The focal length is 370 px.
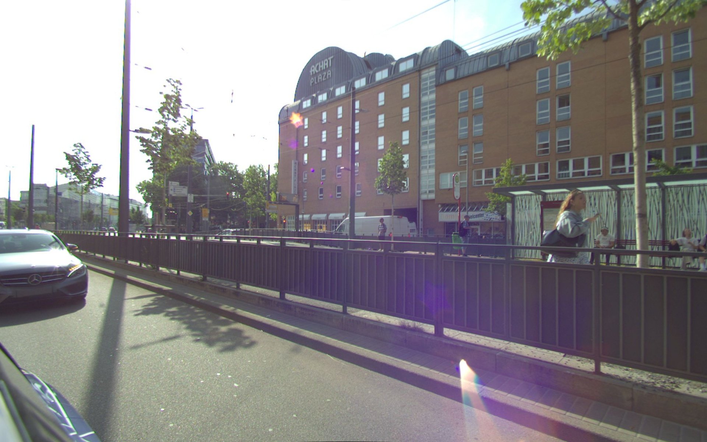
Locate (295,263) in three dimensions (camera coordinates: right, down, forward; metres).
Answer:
(-0.77, 0.63, 5.44)

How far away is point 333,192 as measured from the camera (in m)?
52.4

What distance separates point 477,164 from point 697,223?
26.4m

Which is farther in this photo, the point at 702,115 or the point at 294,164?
the point at 294,164

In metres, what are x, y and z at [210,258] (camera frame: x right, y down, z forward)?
(-2.91, 0.79, 7.76)

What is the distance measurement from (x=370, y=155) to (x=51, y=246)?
135 ft

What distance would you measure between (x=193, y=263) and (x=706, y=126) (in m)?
33.8

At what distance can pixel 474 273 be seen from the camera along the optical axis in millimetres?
12392

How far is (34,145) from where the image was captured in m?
31.1

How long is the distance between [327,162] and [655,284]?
51948mm

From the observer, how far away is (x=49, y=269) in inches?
290

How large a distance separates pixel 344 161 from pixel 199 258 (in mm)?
44041

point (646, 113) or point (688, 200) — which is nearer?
point (646, 113)

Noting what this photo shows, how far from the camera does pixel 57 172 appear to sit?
22.4 metres

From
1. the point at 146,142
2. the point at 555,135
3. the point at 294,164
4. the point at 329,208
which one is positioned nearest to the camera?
the point at 146,142

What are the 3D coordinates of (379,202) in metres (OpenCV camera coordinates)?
(3.94, -2.17, 46.34)

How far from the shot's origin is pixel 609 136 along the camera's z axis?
2928cm

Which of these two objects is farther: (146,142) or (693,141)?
(693,141)

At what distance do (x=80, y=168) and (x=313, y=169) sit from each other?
37555mm

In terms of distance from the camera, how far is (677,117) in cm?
2799

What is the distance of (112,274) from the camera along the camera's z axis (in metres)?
10.5

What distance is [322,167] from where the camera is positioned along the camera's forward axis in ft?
178

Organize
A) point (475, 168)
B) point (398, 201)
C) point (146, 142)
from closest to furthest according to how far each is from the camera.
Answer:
point (146, 142), point (475, 168), point (398, 201)
